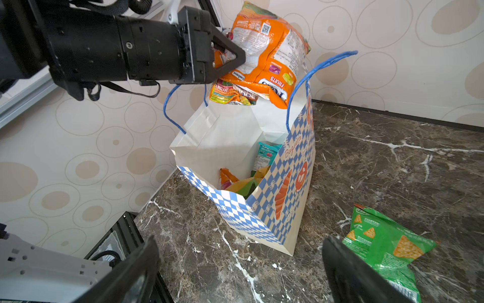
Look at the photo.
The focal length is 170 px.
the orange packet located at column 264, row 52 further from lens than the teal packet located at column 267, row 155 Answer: no
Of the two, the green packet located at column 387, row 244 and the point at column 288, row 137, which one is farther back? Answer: the green packet located at column 387, row 244
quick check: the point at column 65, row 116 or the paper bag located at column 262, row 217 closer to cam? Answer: the paper bag located at column 262, row 217
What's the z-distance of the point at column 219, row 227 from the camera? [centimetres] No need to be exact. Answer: 48cm
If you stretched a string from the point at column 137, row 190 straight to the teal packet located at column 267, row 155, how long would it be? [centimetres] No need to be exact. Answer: 54cm
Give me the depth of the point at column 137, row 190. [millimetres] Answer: 677mm
